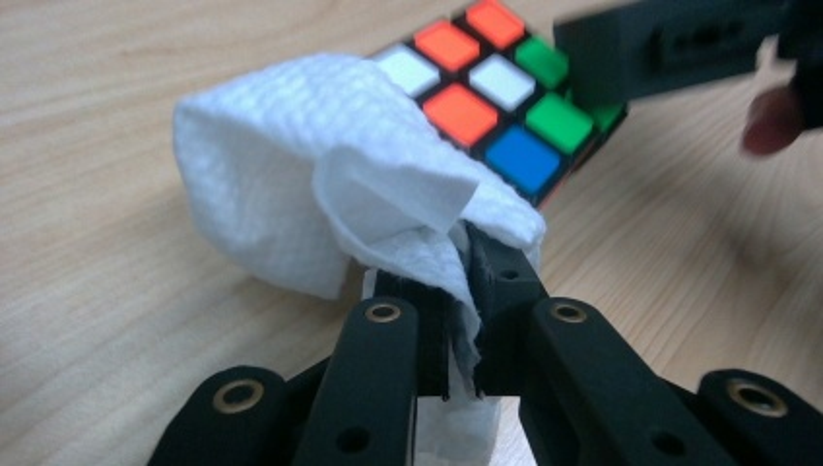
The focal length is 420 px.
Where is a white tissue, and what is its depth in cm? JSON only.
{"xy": [327, 179], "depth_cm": 7.4}
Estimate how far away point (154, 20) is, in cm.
17.1
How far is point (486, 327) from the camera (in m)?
0.074
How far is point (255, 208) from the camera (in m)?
0.085
